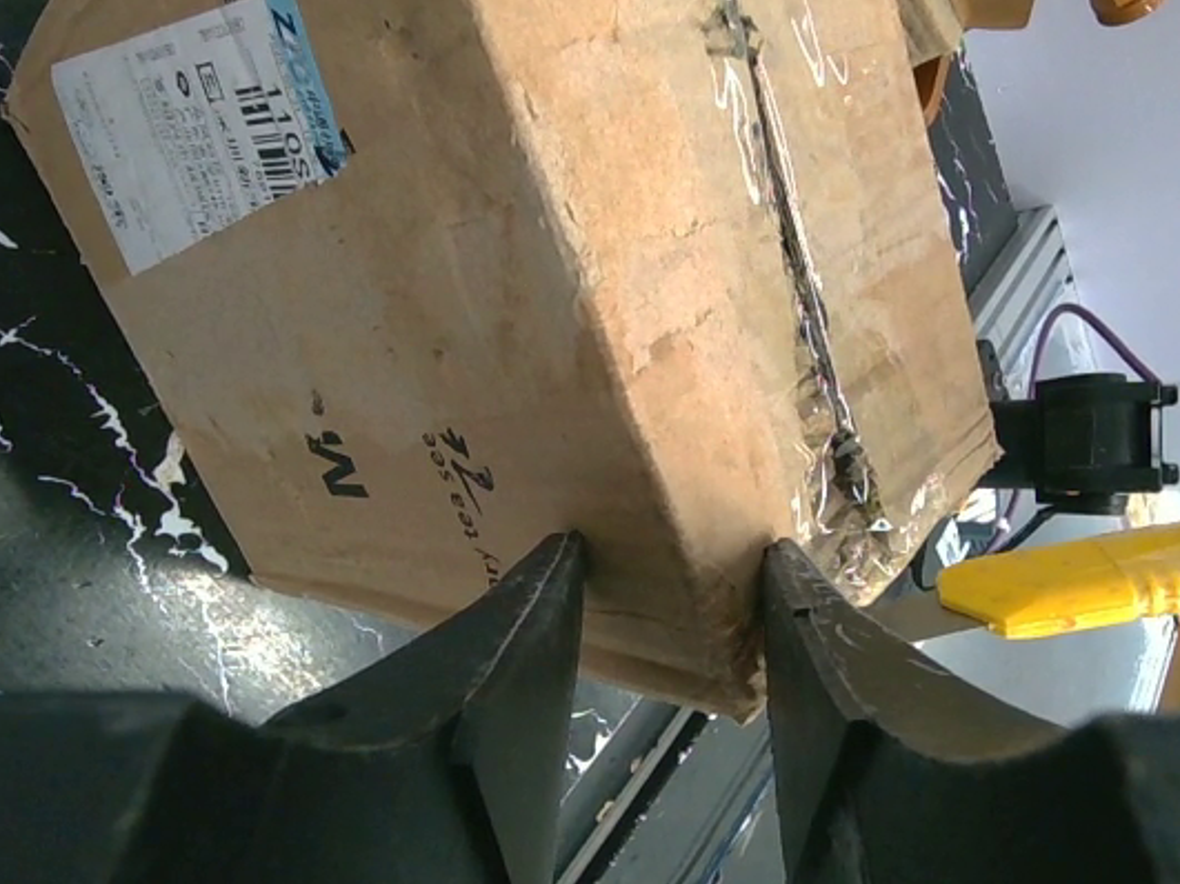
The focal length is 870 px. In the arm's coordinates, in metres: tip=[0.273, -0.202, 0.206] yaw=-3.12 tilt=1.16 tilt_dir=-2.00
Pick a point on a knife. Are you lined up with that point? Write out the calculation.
Knife: pixel (1167, 576)
Going straight down, the gripper lands at: (667, 555)
Offset right in the image ≈ 0.050 m
Offset up in the image ≈ -0.002 m
Image right, in the arm's axes = (cos(yaw), sin(yaw)) = (cos(-3.12), sin(-3.12)) = (-1.000, -0.022)
Image up, in the arm's axes = (-sin(yaw), cos(yaw)) = (0.022, -1.000)
Move = offset right * image right + offset up * image up = 0.050 * (-1.000, -0.022) + (-0.002) * (0.022, -1.000) = (-0.050, 0.001) m
Goal = tip + move = (0.273, -0.202) + (-0.050, 0.001) = (0.223, -0.201) m
Length of the move = sqrt((-0.050)^2 + 0.001^2) = 0.050 m
Lined up (within 0.02 m)? 0.050 >= 0.02, so no
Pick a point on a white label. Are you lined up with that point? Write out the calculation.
White label: pixel (198, 125)
Going straight down, the gripper lands at: (667, 555)
Offset right in the image ≈ -0.058 m
Offset up in the image ≈ 0.080 m
Image right, in the arm's axes = (cos(yaw), sin(yaw)) = (cos(-3.12), sin(-3.12)) = (-1.000, -0.022)
Image up, in the arm's axes = (-sin(yaw), cos(yaw)) = (0.022, -1.000)
Move = offset right * image right + offset up * image up = -0.058 * (-1.000, -0.022) + 0.080 * (0.022, -1.000) = (0.060, -0.079) m
Goal = tip + move = (0.273, -0.202) + (0.060, -0.079) = (0.333, -0.281) m
Length of the move = sqrt(0.060^2 + (-0.079)^2) = 0.099 m
Lined up (within 0.02 m)? 0.099 >= 0.02, so no
